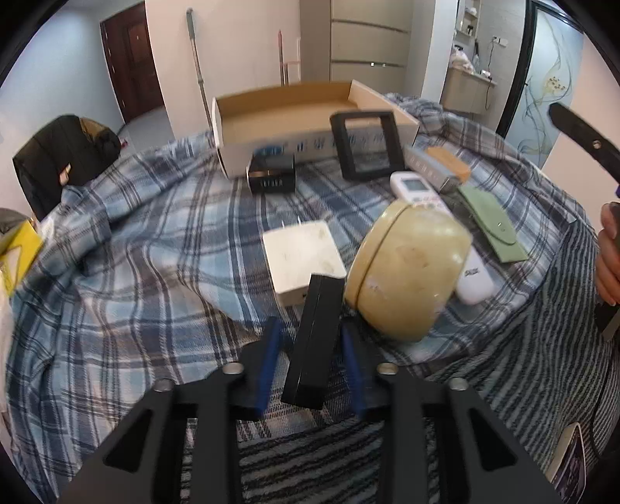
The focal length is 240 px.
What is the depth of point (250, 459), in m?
0.09
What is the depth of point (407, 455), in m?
0.04
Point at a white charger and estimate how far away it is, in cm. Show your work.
Position in the image: (302, 260)
Edge pixels: (270, 271), (339, 254)
Span in pixels = sqrt((339 - 270)^2 + (271 - 254)^2) = 71 px
True span ≈ 4.4 cm
Depth = focal length * true span / span in pixels = 240 * 4.4 / 71 = 14.9 cm
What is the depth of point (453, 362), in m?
0.11
